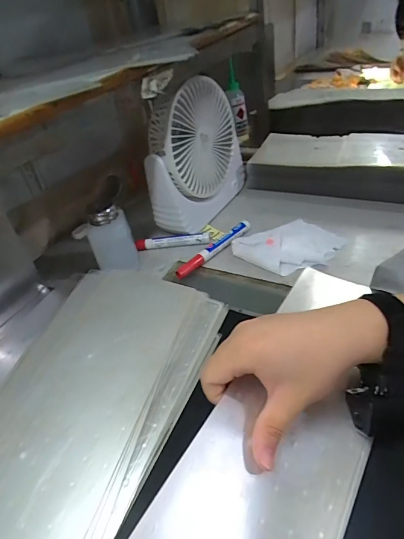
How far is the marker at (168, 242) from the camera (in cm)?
54.3
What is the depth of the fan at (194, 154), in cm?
55.2
